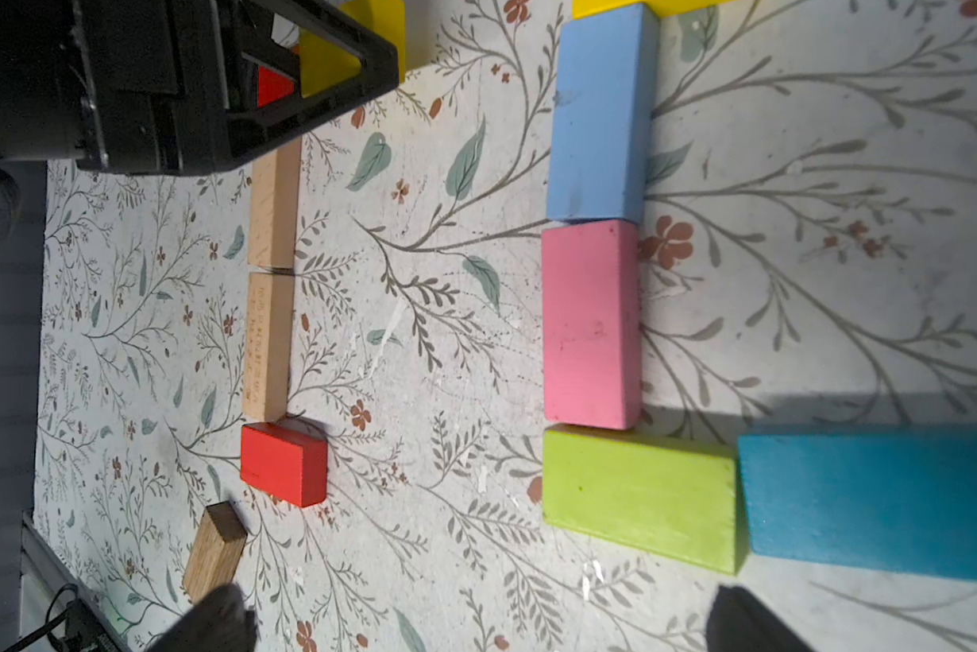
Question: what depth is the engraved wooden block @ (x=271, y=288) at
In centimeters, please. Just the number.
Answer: 28.7

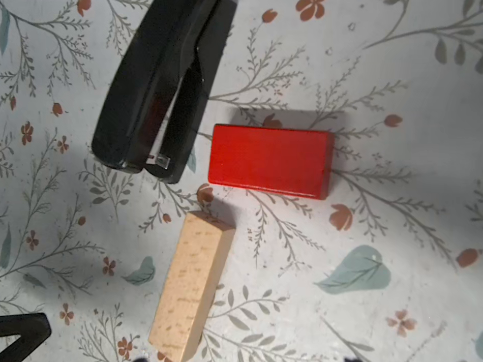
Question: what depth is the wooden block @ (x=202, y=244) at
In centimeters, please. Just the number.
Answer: 18.0

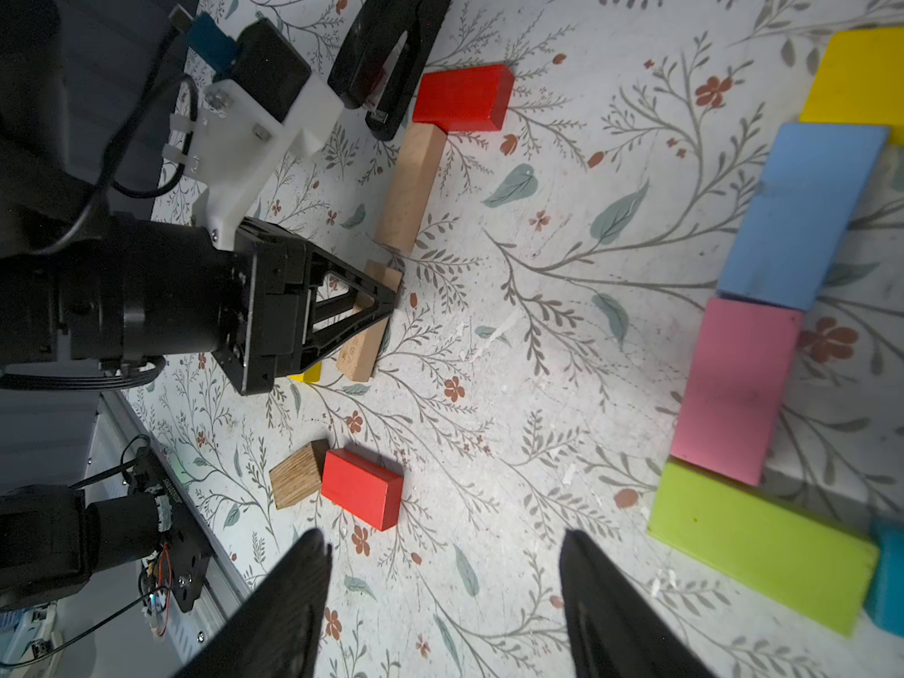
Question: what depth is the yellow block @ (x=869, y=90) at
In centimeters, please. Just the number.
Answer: 12.9

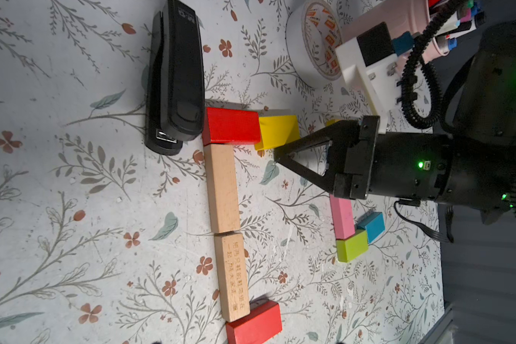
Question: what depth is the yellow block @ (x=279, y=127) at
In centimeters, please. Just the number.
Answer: 27.7

